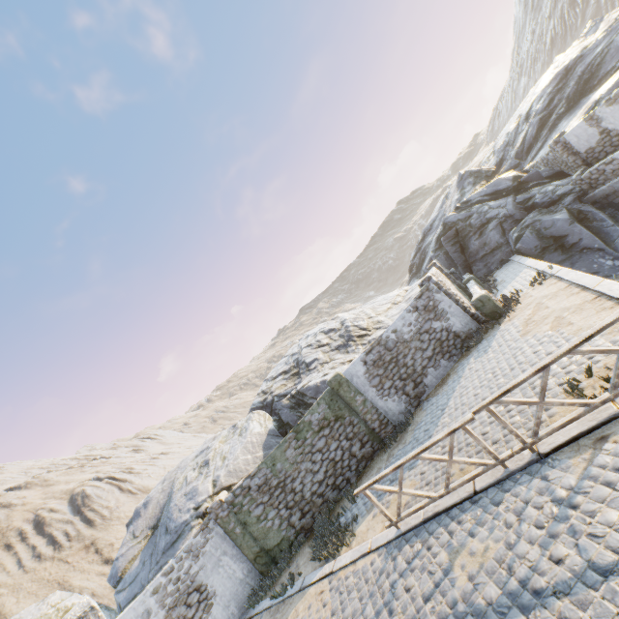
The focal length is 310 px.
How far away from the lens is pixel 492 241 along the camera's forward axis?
19.2 meters

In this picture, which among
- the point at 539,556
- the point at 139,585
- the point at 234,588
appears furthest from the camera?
the point at 139,585

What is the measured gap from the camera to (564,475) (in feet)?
16.1

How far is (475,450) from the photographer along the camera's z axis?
7.18m

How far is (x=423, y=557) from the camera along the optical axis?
5938 millimetres

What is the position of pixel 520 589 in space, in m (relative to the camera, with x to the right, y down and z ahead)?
(2.81, 3.73, 4.12)

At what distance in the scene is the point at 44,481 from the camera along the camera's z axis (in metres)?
41.2

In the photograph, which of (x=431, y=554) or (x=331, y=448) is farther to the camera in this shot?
(x=331, y=448)

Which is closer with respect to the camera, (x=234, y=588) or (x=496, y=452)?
(x=496, y=452)

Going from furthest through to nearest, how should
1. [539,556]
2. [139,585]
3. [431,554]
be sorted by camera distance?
1. [139,585]
2. [431,554]
3. [539,556]

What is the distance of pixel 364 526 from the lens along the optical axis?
8.53m

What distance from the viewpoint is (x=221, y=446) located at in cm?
1593

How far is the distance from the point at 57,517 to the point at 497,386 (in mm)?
43404

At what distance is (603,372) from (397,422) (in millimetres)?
7267

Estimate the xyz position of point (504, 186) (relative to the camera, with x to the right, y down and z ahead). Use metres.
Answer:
(12.42, -7.86, 19.72)

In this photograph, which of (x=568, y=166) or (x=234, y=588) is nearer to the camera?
(x=234, y=588)

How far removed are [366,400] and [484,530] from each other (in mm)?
6811

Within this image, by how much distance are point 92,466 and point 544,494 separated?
56.5 metres

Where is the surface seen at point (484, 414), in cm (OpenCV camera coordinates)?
(453, 272, 803)

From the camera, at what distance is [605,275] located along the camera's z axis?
14.9 m

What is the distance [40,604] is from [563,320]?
76.3ft

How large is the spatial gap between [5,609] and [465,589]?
37425 millimetres

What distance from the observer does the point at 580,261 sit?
15562 millimetres
